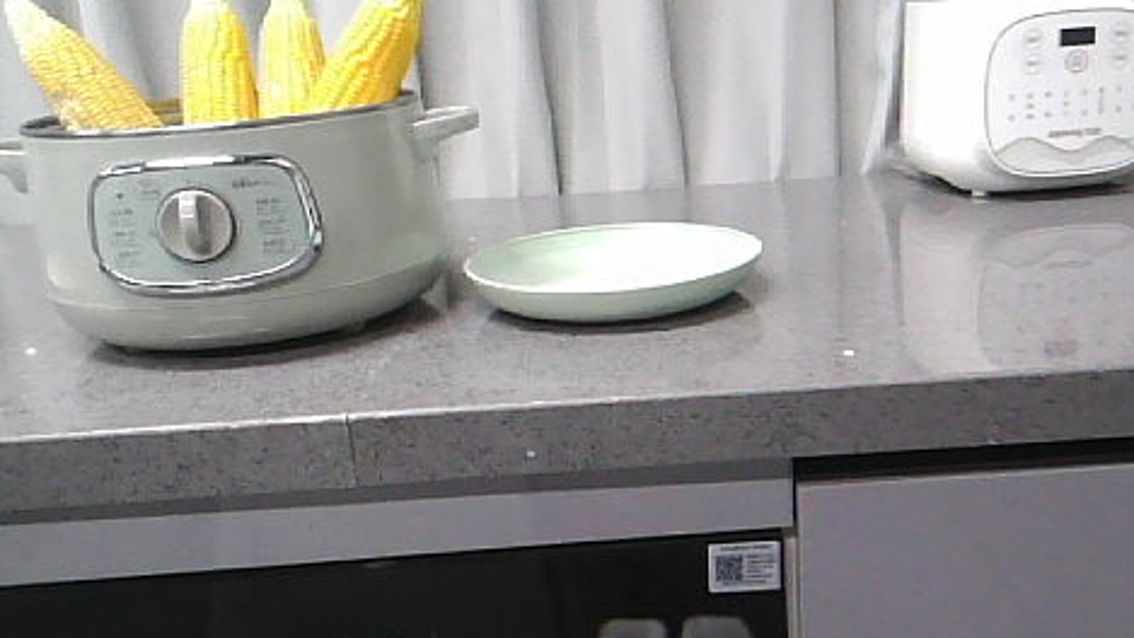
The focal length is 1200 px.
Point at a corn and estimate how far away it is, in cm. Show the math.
Location: (216, 54)
Edge pixels: (179, 54), (246, 47)
Apparent size = √((246 - 179)² + (54 - 47)²) = 67 px
Actual size ≈ 4.4 cm
Depth = focal length × actual size / apparent size = 1200 × 4.4 / 67 = 78.8 cm
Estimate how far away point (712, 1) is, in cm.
117.1
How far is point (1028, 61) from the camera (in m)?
0.98
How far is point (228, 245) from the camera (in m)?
0.66
